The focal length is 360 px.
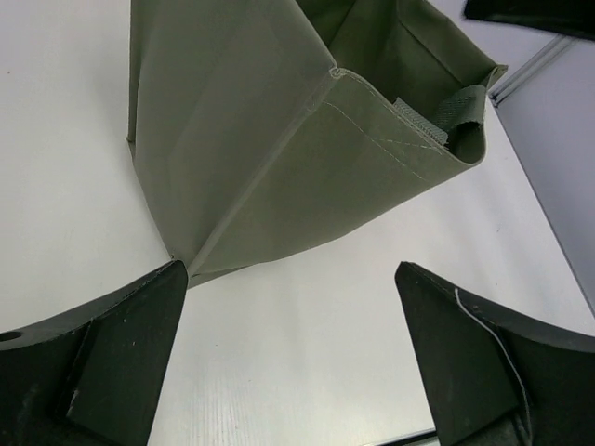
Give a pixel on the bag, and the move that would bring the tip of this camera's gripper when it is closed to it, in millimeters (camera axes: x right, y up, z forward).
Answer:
(279,139), offset (-10, 74, 79)

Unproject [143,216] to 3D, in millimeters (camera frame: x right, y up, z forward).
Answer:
(-184, 12, 429)

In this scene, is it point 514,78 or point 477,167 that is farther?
point 514,78

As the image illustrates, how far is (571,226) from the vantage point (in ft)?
2.709

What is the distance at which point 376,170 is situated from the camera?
9.36 inches

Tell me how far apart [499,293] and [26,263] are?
0.671m

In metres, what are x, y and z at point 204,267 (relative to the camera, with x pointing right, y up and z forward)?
(-0.100, -0.043, 0.380)

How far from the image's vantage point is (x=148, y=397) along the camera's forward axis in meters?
0.113

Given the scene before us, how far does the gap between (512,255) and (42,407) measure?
29.86 inches

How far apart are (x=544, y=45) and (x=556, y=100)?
0.137 m

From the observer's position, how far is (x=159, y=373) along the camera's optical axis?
0.123 metres

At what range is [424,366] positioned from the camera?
0.409 feet

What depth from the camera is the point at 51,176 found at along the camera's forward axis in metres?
0.407

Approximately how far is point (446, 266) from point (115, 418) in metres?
0.576

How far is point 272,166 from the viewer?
0.244 m

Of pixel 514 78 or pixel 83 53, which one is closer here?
pixel 83 53

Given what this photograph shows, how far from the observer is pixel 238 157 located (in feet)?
0.872

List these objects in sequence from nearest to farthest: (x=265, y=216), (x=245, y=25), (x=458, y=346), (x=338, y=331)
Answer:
1. (x=458, y=346)
2. (x=245, y=25)
3. (x=265, y=216)
4. (x=338, y=331)
